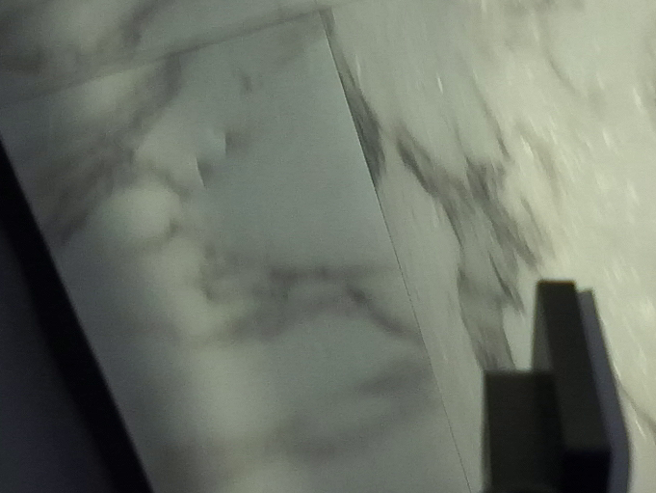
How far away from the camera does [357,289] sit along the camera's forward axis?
478mm

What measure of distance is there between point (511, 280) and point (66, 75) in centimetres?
21.4

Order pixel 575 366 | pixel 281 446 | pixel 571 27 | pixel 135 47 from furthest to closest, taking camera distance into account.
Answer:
pixel 281 446
pixel 135 47
pixel 571 27
pixel 575 366

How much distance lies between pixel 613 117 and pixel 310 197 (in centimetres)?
13.6

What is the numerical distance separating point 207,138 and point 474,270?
13.1 cm

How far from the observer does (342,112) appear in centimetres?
45.7

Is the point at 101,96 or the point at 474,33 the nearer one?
the point at 474,33

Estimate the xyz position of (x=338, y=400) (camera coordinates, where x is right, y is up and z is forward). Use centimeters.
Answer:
(0.5, -7.4, 49.5)

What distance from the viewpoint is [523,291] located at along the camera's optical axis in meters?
0.464

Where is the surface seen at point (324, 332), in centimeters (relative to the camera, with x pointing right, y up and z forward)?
(-0.1, -4.0, 48.7)

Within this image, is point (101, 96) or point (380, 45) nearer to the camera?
point (380, 45)

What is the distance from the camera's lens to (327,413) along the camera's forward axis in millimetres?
498

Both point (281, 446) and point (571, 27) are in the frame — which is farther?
point (281, 446)

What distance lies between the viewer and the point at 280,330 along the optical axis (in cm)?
49.1

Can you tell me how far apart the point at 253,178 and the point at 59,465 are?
16.6cm

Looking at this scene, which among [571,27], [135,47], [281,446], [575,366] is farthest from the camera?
[281,446]

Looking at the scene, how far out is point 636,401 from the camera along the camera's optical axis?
468mm

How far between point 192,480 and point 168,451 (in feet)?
0.062

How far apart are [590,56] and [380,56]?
88mm

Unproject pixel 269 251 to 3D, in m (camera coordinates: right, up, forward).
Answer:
(-0.026, -0.003, 0.481)

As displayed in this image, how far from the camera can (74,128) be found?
1.579ft

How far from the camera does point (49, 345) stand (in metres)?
0.520

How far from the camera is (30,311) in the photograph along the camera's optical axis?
0.517 meters
